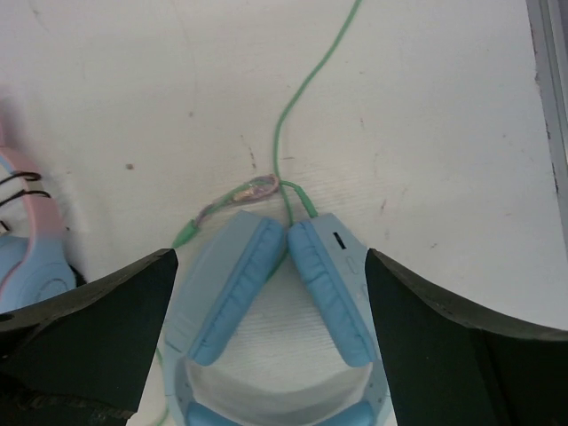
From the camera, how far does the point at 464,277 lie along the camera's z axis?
0.33 m

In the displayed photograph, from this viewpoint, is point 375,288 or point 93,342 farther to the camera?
point 375,288

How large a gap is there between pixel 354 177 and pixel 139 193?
19.7 cm

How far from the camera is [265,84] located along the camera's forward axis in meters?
0.32

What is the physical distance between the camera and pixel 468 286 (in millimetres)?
325

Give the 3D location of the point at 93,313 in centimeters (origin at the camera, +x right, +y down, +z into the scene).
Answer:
(-4.8, 2.4, 8.6)

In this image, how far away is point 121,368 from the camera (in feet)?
0.33

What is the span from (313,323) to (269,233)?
0.355 ft

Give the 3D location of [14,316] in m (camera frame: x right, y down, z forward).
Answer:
(-0.060, 0.022, 0.076)

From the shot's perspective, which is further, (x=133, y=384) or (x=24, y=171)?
(x=24, y=171)

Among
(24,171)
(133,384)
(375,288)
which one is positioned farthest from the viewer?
(24,171)

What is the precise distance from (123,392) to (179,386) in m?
0.19

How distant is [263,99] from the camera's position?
318 millimetres

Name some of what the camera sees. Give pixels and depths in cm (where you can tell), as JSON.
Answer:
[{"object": "pale-green cable", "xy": [293, 98]}, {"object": "headphones", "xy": [328, 293], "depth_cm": 24.9}]

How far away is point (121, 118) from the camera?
314mm

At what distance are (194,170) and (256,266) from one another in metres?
0.12

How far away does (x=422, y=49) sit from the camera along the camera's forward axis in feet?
1.05

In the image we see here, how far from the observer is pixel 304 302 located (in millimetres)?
321
